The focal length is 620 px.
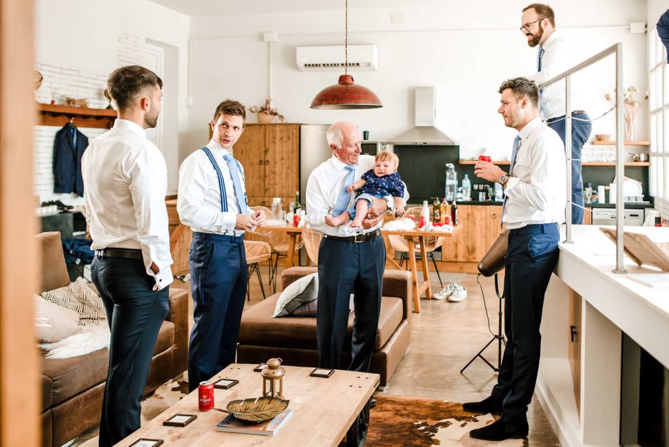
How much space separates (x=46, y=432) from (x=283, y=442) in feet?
4.94

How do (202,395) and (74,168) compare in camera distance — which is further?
(74,168)

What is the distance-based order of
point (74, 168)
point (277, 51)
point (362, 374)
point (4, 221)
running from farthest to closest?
point (277, 51)
point (74, 168)
point (362, 374)
point (4, 221)

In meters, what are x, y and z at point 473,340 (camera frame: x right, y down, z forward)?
(1.23, 1.03, 5.48)

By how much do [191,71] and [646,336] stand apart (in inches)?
380

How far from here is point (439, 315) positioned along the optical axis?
645cm

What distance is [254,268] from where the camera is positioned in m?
8.44

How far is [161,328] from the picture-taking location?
4.04 m

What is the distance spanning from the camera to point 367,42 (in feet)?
32.3

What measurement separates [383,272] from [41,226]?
436 centimetres

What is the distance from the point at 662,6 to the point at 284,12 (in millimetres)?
5503

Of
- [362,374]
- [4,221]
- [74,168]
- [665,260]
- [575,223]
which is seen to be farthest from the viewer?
[74,168]

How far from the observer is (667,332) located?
1.88 metres

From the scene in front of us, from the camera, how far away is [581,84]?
9.03m

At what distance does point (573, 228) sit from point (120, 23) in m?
6.99

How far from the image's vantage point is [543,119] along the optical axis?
14.3 feet

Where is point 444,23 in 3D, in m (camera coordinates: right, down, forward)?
(1.69, -3.07, 9.55)

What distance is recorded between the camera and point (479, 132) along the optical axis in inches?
375

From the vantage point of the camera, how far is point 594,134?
909 cm

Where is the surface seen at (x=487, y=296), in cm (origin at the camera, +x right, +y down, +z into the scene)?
(183, 87, 744)

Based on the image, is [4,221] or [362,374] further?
[362,374]

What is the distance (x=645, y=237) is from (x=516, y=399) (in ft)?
4.23

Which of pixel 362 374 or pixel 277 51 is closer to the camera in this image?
pixel 362 374
